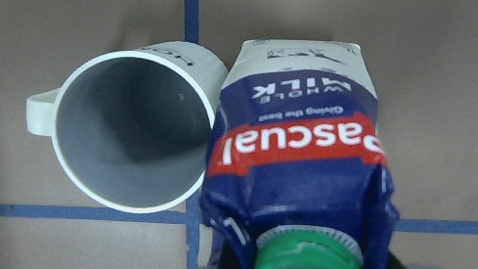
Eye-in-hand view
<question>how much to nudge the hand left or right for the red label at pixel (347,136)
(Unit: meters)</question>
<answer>0.016 meters to the right</answer>
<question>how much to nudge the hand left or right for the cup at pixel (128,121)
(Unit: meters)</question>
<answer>0.102 meters to the left</answer>
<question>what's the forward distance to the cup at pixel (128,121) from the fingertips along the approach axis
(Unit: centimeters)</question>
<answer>14.0 centimeters</answer>
